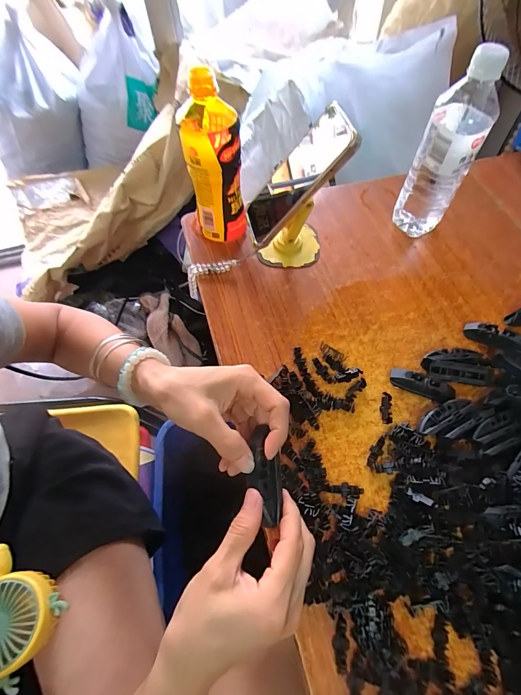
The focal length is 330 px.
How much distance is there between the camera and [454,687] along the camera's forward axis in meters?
0.246

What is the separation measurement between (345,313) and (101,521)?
370mm

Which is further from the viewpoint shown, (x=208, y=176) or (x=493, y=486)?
(x=208, y=176)

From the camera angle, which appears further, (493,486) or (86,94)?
(86,94)

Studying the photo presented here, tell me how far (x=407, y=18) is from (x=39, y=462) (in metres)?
1.217

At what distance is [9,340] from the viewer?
0.300m

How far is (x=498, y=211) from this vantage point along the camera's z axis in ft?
1.705

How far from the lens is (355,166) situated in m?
0.991

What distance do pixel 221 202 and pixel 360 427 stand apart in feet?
1.062

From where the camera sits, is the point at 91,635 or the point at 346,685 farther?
the point at 91,635

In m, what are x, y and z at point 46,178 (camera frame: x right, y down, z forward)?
(-0.590, -0.472, 0.975)

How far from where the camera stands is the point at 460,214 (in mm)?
517

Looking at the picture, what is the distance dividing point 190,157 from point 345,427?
34.8cm

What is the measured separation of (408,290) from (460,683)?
398 millimetres

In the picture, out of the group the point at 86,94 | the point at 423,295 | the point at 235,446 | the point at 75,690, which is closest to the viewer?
the point at 235,446

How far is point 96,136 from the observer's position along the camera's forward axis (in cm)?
104.7

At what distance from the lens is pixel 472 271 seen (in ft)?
1.500

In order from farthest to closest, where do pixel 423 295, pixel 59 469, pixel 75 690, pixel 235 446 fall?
pixel 423 295, pixel 59 469, pixel 75 690, pixel 235 446

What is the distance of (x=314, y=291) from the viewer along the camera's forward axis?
443mm

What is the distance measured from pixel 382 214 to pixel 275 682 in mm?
596

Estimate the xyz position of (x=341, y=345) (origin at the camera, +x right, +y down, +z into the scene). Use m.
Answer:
(0.101, -0.003, 0.400)

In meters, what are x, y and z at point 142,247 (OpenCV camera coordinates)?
(-0.307, -0.266, 0.909)

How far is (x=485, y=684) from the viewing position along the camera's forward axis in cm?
24.6
